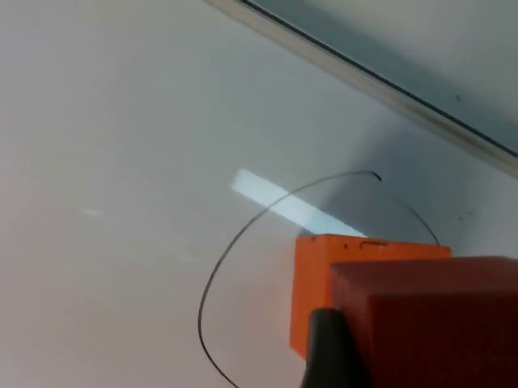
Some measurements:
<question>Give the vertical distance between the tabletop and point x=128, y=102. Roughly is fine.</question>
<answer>0.00 m</answer>
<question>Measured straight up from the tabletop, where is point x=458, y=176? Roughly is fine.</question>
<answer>0.00 m</answer>
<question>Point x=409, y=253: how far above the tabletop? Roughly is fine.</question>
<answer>0.05 m</answer>
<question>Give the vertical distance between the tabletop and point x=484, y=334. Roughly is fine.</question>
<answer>0.13 m</answer>
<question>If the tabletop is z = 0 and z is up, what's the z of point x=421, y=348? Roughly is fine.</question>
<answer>0.13 m</answer>
